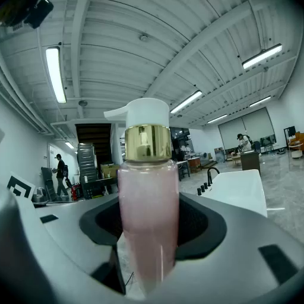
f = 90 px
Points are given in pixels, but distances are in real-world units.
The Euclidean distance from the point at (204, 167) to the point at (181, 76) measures 15.3 ft.
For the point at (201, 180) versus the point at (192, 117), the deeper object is the point at (192, 117).
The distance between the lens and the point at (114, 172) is 8.3 ft.
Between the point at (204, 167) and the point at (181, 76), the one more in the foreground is the point at (181, 76).
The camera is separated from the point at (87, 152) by 8.1 ft.
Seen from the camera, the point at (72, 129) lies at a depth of 8.8 ft.
